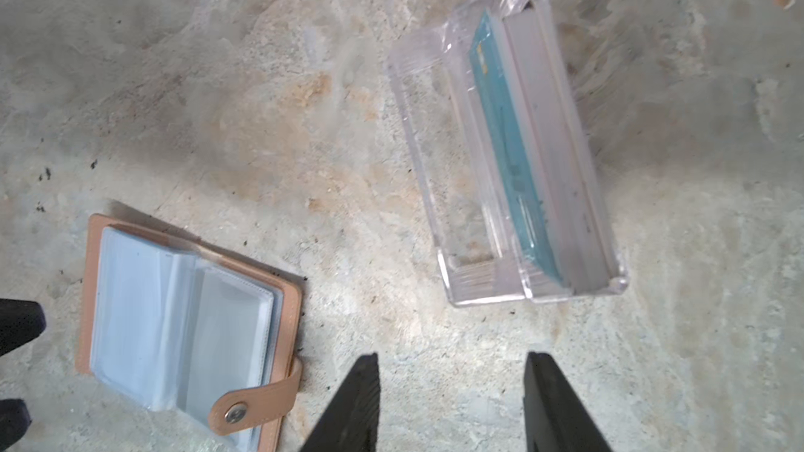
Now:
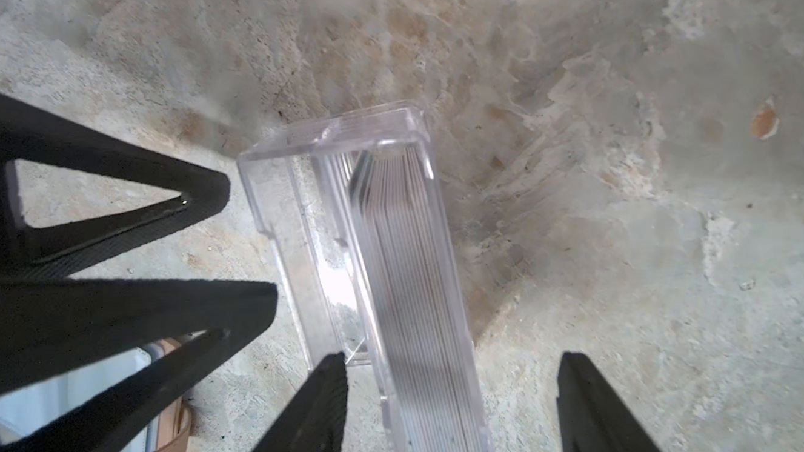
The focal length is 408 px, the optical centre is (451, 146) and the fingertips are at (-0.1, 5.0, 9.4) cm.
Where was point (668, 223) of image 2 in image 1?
[722, 93]
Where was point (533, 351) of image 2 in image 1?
[621, 237]
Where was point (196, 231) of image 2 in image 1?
[318, 175]
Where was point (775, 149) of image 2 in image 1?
[797, 14]
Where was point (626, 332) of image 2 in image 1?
[703, 201]
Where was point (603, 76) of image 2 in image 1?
out of view
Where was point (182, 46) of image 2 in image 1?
[319, 25]
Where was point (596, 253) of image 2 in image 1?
[664, 131]
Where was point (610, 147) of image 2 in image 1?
[662, 39]
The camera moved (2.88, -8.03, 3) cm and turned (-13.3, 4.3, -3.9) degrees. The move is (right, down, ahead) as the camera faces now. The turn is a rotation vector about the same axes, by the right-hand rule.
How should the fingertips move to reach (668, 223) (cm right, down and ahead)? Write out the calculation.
In image 1: (722, 93)
Lens distortion: small
With the camera's turn undone = (722, 93) rotated by (13.3, -4.3, 3.9) degrees = (699, 15)
Disparity in y = 15 - 223 = -208 px
Pixels from centre = 15 - 146 = -131 px
Depth = (focal length × move down - pixels from centre × move ahead) / disparity = (408 × (-8.03) - (-131) × 3) / (-208) = (-3276.24 - (-393)) / (-208) = -2883.24 / (-208) = 13.9 cm
Right of the camera = (x - centre x) × depth / focal length = (668 - 451) × 13.9 / 408 = 7.4 cm
Down from the camera = (y - centre y) × depth / focal length = (223 - 146) × 13.9 / 408 = 2.6 cm
From the fingertips = (right, down, depth) - fingertips = (7.4, 2.6, 13.9) - (-0.1, 5.0, 9.4) = (7.5, -2.4, 4.5) cm
Between the fingers? no
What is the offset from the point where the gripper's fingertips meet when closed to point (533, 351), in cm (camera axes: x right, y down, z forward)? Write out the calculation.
In image 1: (621, 237)
Lens distortion: small
With the camera's turn undone = (621, 237) rotated by (13.3, -4.3, 3.9) degrees = (579, 149)
Disparity in y = 149 - 351 = -202 px
Pixels from centre = 149 - 146 = 3 px
Depth = (focal length × move down - pixels from centre × move ahead) / disparity = (408 × (-8.03) - 3 × 3) / (-202) = (-3276.24 - 9) / (-202) = -3285.24 / (-202) = 16.3 cm
Right of the camera ≈ 3.3 cm
Down from the camera ≈ 7.6 cm
From the fingertips = (right, down, depth) - fingertips = (3.3, 7.6, 16.3) - (-0.1, 5.0, 9.4) = (3.4, 2.6, 6.9) cm
Between the fingers? no
